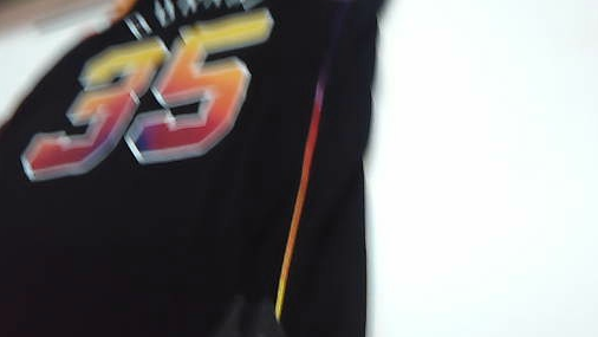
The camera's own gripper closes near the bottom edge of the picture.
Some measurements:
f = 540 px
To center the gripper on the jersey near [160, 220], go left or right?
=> left
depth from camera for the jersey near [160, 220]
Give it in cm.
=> 36.6 centimeters
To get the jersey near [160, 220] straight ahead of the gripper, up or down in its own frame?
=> down
